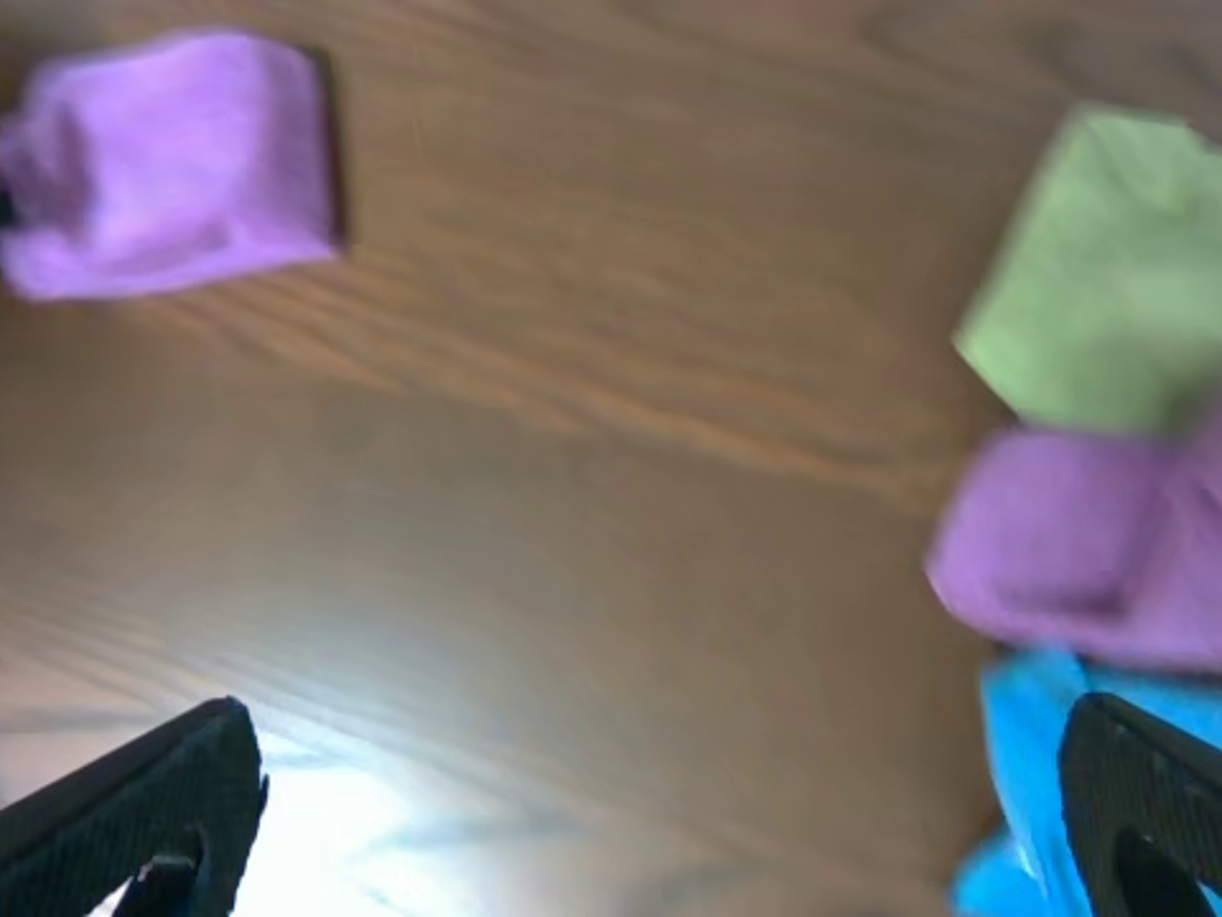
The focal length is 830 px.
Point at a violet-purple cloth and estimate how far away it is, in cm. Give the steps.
Position in the image: (154, 156)
Edges: (124, 51), (174, 287)
Span in pixels = sqrt((174 - 124)**2 + (287 - 51)**2) = 241 px
Actual span ~ 11.9 cm
Depth = focal length * actual span / span in pixels = 830 * 11.9 / 241 = 41.0 cm
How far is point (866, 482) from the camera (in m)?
0.409
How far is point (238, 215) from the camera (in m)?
0.400
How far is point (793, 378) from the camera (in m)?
0.419
